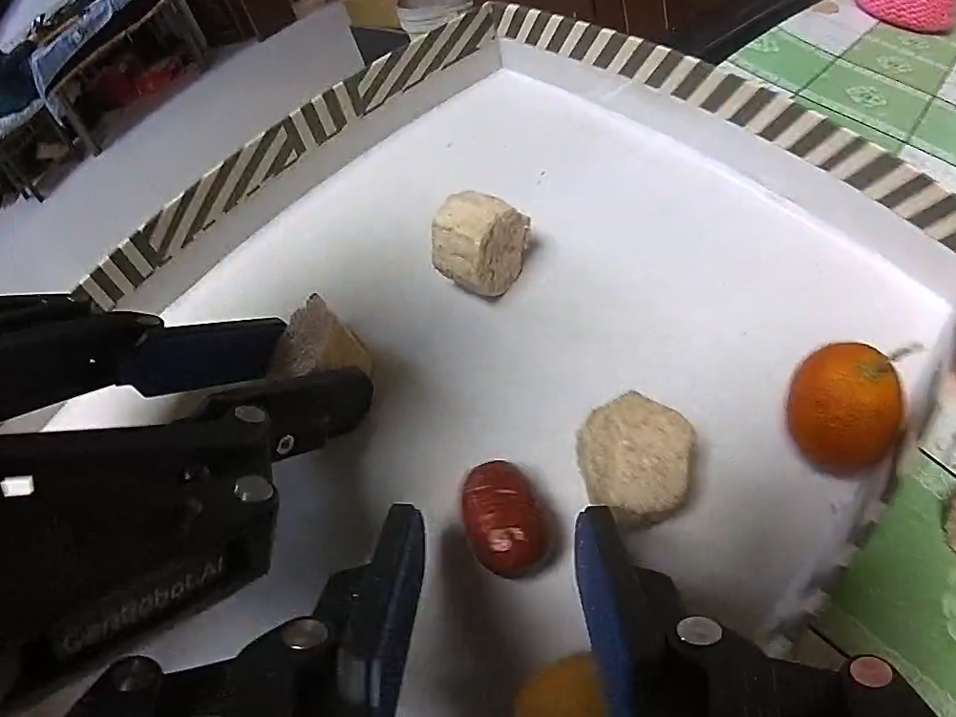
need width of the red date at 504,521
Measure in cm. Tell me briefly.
It's about 2.0 cm across.
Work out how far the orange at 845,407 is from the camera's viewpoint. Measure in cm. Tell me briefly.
The orange at 845,407 sits about 11.4 cm away.
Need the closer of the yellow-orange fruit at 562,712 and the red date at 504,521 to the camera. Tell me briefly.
The yellow-orange fruit is closest.
